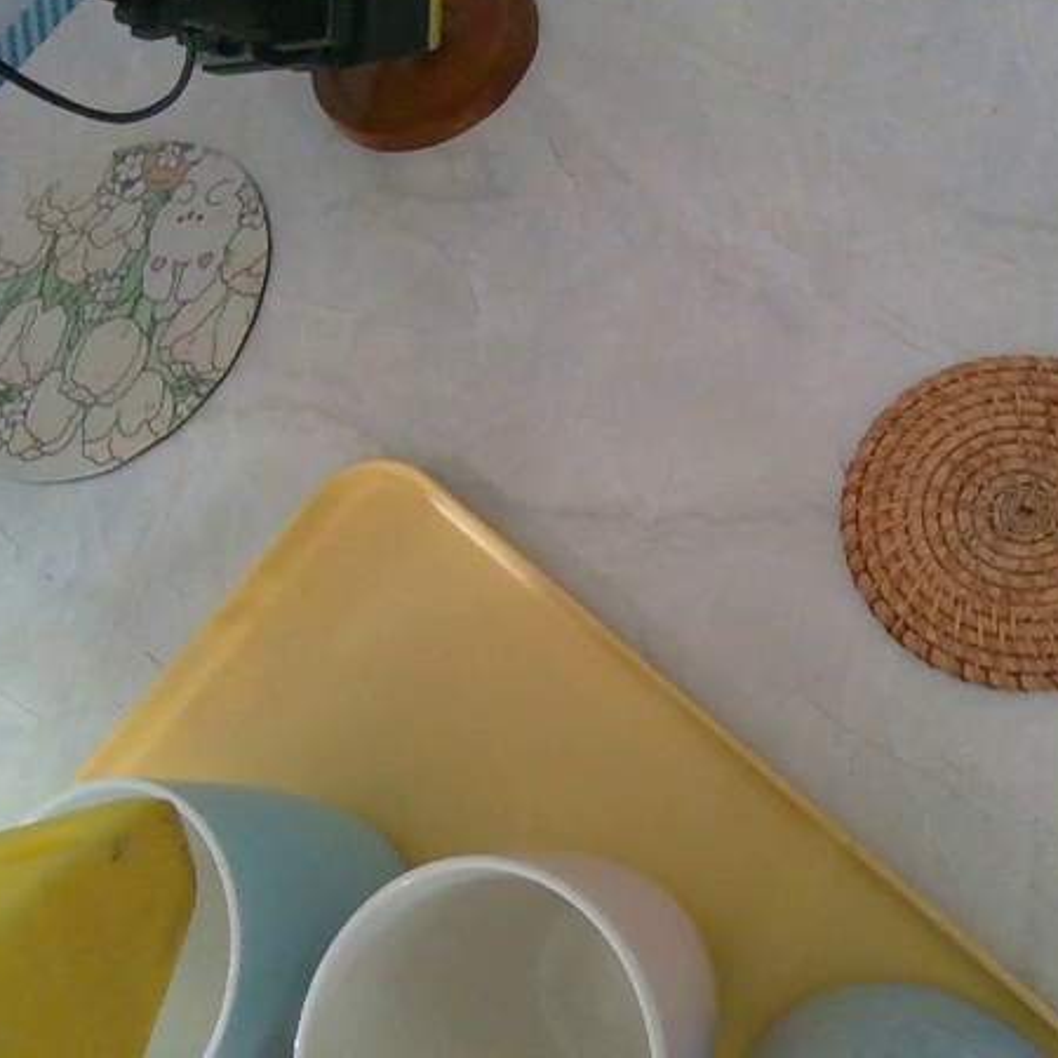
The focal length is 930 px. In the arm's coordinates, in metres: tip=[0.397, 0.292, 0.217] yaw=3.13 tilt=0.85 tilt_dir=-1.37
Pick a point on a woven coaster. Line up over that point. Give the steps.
Woven coaster: at (1030, 518)
Where the gripper would land: (798, 849)
Offset right in the picture ~ 0.078 m
Offset up in the picture ~ 0.094 m
Picture right, in the arm's axes = (cos(yaw), sin(yaw)) = (cos(3.13), sin(3.13)) = (-1.000, 0.012)
Picture up, in the arm's axes = (-sin(yaw), cos(yaw)) = (-0.012, -1.000)
Move = offset right * picture right + offset up * picture up = 0.078 * (-1.000, 0.012) + 0.094 * (-0.012, -1.000) = (-0.079, -0.093) m
New position = tip + move = (0.397, 0.292) + (-0.079, -0.093) = (0.318, 0.199) m
Distance to move = sqrt((-0.079)**2 + (-0.093)**2) = 0.122 m
Lined up before moving (within 0.02 m)? 0.122 >= 0.02, so no
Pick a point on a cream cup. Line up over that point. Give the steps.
Cream cup: at (504, 965)
Where the gripper would land: (798, 849)
Offset right in the picture ~ -0.084 m
Offset up in the picture ~ -0.030 m
Picture right, in the arm's axes = (cos(yaw), sin(yaw)) = (cos(3.13), sin(3.13)) = (-1.000, 0.012)
Picture up, in the arm's axes = (-sin(yaw), cos(yaw)) = (-0.012, -1.000)
Move = offset right * picture right + offset up * picture up = -0.084 * (-1.000, 0.012) + (-0.030) * (-0.012, -1.000) = (0.084, 0.029) m
New position = tip + move = (0.397, 0.292) + (0.084, 0.029) = (0.481, 0.321) m
Distance to move = sqrt(0.084**2 + 0.029**2) = 0.089 m
Lined up before moving (within 0.02 m)? 0.089 >= 0.02, so no
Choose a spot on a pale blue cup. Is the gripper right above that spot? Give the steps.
Pale blue cup: at (288, 882)
Where the gripper would land: (798, 849)
Offset right in the picture ~ -0.119 m
Offset up in the picture ~ -0.007 m
Picture right, in the arm's axes = (cos(yaw), sin(yaw)) = (cos(3.13), sin(3.13)) = (-1.000, 0.012)
Picture up, in the arm's axes = (-sin(yaw), cos(yaw)) = (-0.012, -1.000)
Move = offset right * picture right + offset up * picture up = -0.119 * (-1.000, 0.012) + (-0.007) * (-0.012, -1.000) = (0.119, 0.006) m
New position = tip + move = (0.397, 0.292) + (0.119, 0.006) = (0.516, 0.298) m
Distance to move = sqrt(0.119**2 + 0.006**2) = 0.119 m
Lined up (within 0.02 m)? 0.119 >= 0.02, so no
